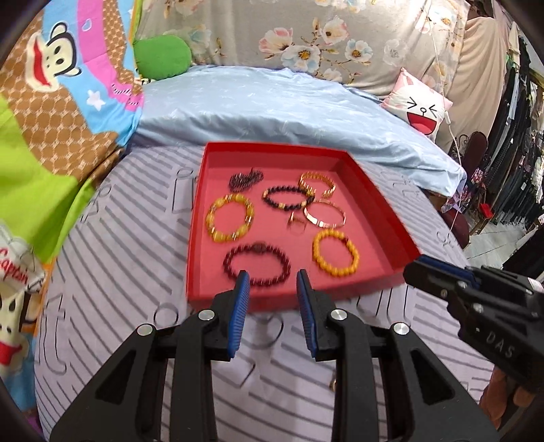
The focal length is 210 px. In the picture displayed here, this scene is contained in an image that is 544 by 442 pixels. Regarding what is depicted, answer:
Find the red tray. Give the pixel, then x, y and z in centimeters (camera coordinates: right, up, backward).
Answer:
(374, 190), at (14.6, 4.3, -27.1)

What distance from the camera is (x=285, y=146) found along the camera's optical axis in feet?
1.025

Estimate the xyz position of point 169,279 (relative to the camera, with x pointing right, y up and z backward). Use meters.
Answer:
(-0.102, -0.059, -0.185)

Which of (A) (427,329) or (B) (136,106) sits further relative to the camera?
(B) (136,106)

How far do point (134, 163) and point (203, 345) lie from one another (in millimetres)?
362

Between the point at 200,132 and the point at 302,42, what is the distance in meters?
0.913

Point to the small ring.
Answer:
[296,223]

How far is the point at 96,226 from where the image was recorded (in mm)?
204

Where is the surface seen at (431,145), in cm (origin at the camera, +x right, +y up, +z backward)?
(73.5, 34.7, -70.6)

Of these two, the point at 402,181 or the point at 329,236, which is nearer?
the point at 329,236

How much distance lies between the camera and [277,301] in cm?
15.5

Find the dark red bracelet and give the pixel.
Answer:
(258,262)

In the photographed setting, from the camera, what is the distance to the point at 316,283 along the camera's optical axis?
207 millimetres

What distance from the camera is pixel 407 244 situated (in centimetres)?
20.9

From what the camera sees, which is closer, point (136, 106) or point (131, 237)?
point (131, 237)

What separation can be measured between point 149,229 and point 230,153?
164 mm

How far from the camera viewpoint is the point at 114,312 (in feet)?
0.476

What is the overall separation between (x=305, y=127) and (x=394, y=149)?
0.285 meters

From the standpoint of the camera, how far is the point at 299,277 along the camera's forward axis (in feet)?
0.369

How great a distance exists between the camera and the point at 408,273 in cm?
12.2
